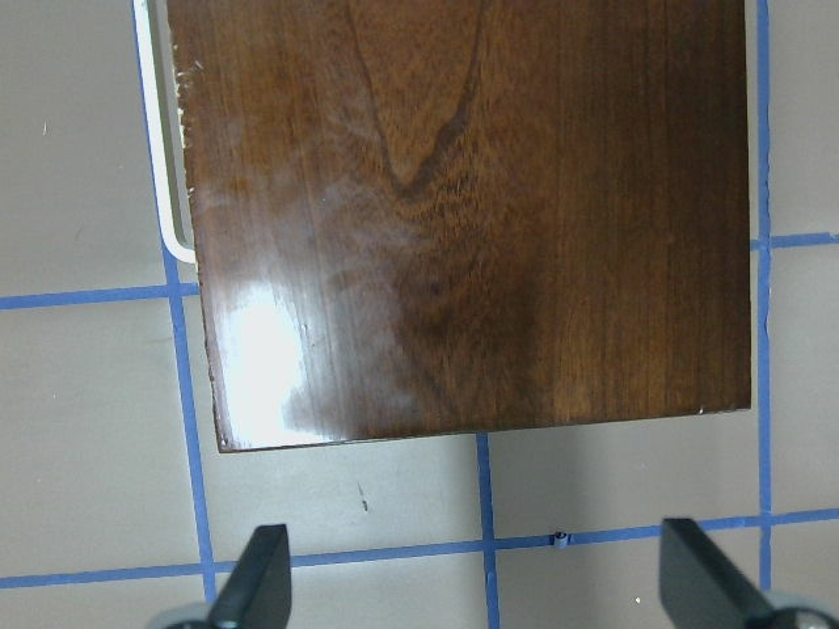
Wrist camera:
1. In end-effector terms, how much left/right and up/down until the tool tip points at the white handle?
0.154 m to the left and 0.135 m up
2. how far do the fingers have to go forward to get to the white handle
about 0.178 m
